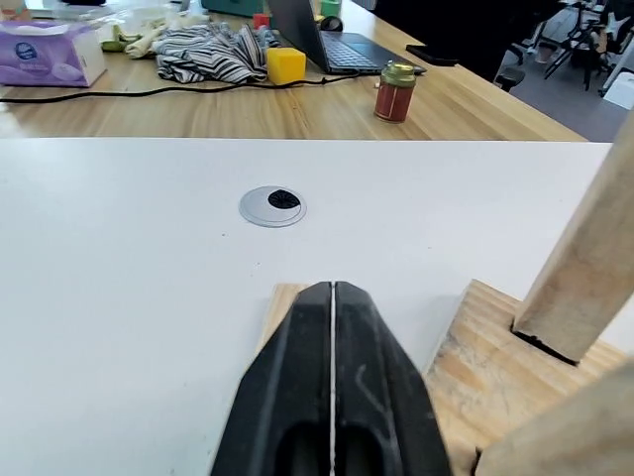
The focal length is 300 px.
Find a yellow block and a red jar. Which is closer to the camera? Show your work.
Yellow block: pixel (286, 63), depth ~ 49.3 cm
Red jar: pixel (394, 90), depth ~ 43.9 cm
Compare the depths: 43.9 < 49.3
Closer to the camera: red jar
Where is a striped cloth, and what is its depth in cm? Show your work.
Position in the image: (208, 50)
Opposite edges: (156, 53), (264, 53)
Apparent span = 264 - 156 = 108 px
Physical span ~ 18.2 cm
Depth = focal length * physical span / apparent span = 300 * 18.2 / 108 = 50.6 cm
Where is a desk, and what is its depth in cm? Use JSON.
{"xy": [298, 109], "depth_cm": 46.0}
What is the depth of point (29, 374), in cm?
15.5
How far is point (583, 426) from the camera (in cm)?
8.6
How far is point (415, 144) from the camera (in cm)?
38.9
